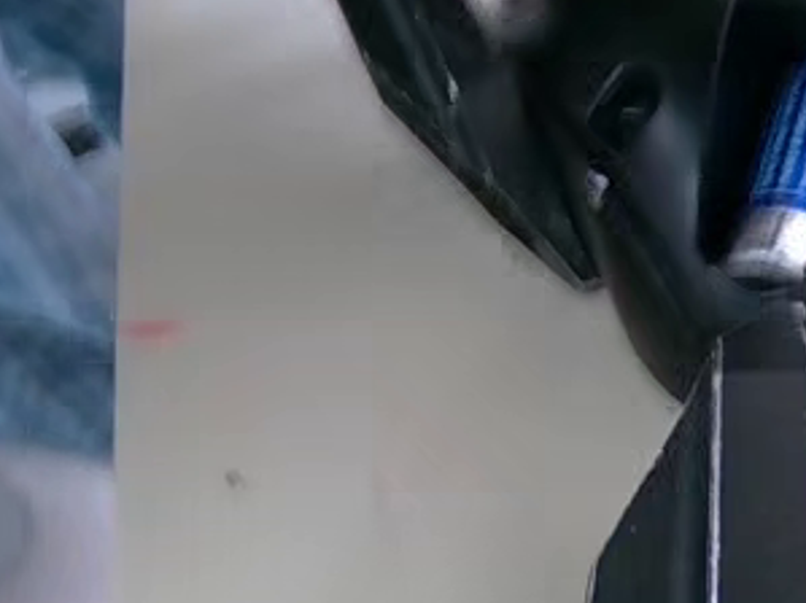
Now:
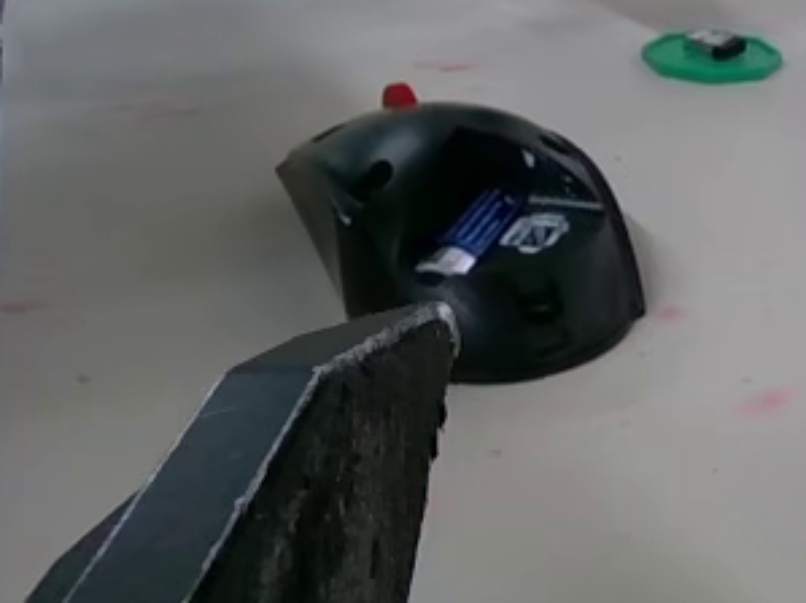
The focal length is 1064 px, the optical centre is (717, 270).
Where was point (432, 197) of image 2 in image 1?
[730, 118]
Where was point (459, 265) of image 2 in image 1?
[804, 244]
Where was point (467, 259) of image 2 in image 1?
out of view
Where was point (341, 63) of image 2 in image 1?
out of view
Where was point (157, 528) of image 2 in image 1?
on the gripper
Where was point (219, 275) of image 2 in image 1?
[415, 243]
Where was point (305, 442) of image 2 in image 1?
on the gripper
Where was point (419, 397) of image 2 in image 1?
on the gripper
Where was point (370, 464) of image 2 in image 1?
on the gripper
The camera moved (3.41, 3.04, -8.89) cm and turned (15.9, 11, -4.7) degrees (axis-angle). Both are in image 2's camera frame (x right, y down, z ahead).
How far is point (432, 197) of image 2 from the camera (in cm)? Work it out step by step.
Match in image 1: (730, 118)
Lens distortion: small
Without the rotation = (730, 118) rotated by (-15.9, -11, 4.7) degrees = (523, 409)
Parallax in y = 409 - 197 = 212 px
Pixels from centre = 409 - 270 = 139 px
Depth = (focal length × move down - pixels from centre × move ahead) / parallax = (1064 × 3.04 - 139 × (-8.89)) / 212 = (3234.56 - (-1235.71)) / 212 = 4470.27 / 212 = 21.1 cm
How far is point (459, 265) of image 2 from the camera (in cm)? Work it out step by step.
Match in image 1: (804, 244)
Lens distortion: small
Without the rotation = (804, 244) rotated by (-15.9, -11, 4.7) degrees = (587, 545)
Parallax in y = 545 - 265 = 280 px
Pixels from centre = 545 - 270 = 275 px
Depth = (focal length × move down - pixels from centre × move ahead) / parallax = (1064 × 3.04 - 275 × (-8.89)) / 280 = (3234.56 - (-2444.75)) / 280 = 5679.31 / 280 = 20.3 cm
